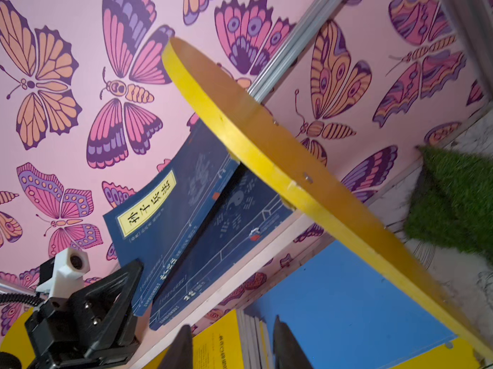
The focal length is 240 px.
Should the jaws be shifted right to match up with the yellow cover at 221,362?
No.

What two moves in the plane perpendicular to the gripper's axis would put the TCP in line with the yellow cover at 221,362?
Go 0.9 in left and 13.9 in down.

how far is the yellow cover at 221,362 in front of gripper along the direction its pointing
Roughly 8.1 in ahead of the tips.

